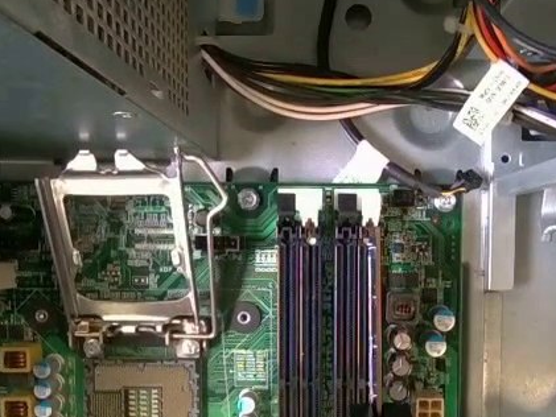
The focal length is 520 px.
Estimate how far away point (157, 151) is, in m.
0.162
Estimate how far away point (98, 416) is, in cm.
19.2
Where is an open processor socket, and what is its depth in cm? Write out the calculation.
Pixel: (141, 409)
Edges: (90, 416), (198, 416)
Apparent span = 198 - 90 = 108 px
True span ≈ 4.0 cm
Distance = focal length × true span / apparent span = 520 × 4.0 / 108 = 19.3 cm
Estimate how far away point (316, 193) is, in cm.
18.2
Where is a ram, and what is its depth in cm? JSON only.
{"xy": [371, 323], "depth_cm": 18.4}
